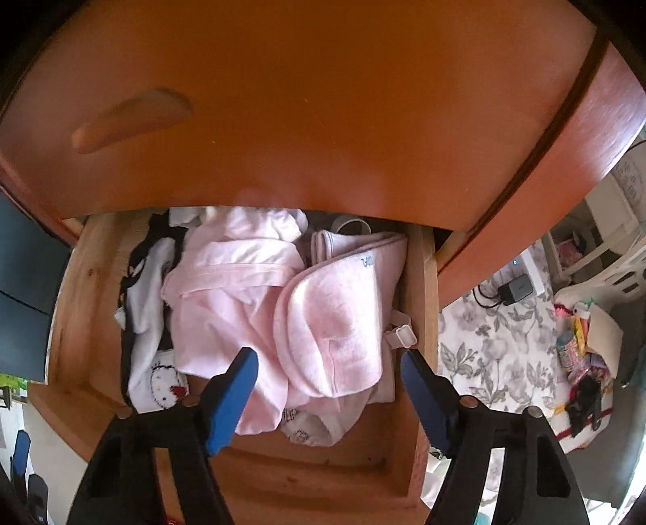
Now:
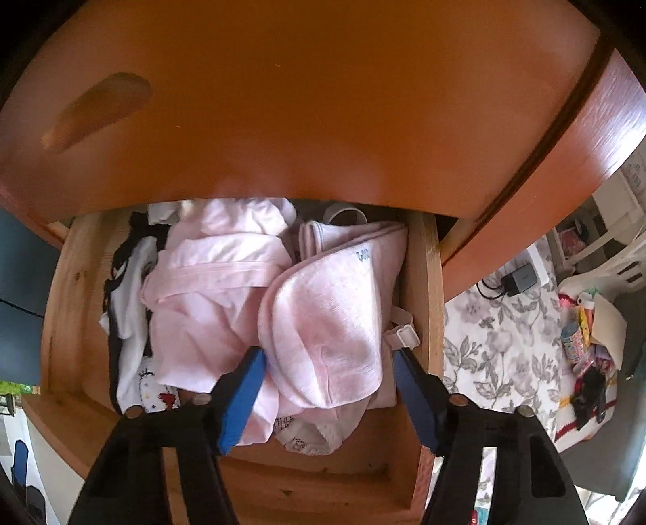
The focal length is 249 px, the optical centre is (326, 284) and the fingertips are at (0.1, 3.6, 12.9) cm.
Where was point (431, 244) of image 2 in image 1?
[428, 253]
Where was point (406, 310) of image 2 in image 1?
[405, 313]
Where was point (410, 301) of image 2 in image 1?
[409, 305]
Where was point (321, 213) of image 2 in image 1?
[329, 223]
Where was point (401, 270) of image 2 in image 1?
[401, 277]
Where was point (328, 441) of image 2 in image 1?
[330, 433]
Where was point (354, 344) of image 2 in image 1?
[358, 339]
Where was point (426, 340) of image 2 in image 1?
[422, 340]
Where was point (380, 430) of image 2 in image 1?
[380, 425]
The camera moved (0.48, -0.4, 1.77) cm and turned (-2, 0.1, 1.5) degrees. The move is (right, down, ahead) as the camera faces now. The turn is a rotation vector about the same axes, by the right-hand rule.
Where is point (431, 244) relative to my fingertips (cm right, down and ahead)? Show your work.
In image 1: (428, 253)
Lens distortion: small
Corrected for the turn = (428, 253) rotated by (2, -0.1, -1.5) degrees = (427, 241)
Parallax in x = 427 - 431 = -4 px, too small to triangulate
Estimated depth ≈ 14.8 cm
Right of the camera ≈ 6.7 cm
Down from the camera ≈ -2.6 cm
Offset = (right, down, depth) - fingertips = (6.7, -2.6, 14.8) - (0.1, 3.6, 12.9) = (6.6, -6.2, 1.9) cm
Between the fingers? no
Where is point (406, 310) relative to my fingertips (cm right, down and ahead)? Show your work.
In image 1: (405, 313)
Lens distortion: small
Corrected for the turn = (405, 313) rotated by (2, -0.1, -1.5) degrees = (405, 302)
Parallax in y = 302 - 310 = -8 px, too small to triangulate
Estimated depth ≈ 16.9 cm
Right of the camera ≈ 5.6 cm
Down from the camera ≈ 1.8 cm
Offset = (right, down, depth) - fingertips = (5.6, 1.8, 16.9) - (0.1, 3.6, 12.9) = (5.5, -1.8, 4.0) cm
Between the fingers? no
